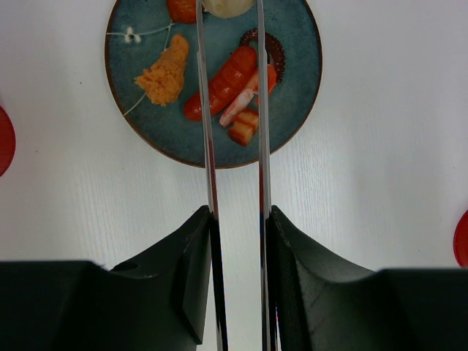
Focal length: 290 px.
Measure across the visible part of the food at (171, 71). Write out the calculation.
Actual size ~ 5.8 cm
Opposite edges: (148, 97), (188, 53)
Apparent size = sqrt((188 - 148)**2 + (97 - 53)**2) = 59 px
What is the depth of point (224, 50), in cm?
29.3
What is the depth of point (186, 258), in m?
0.09
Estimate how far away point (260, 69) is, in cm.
28.0
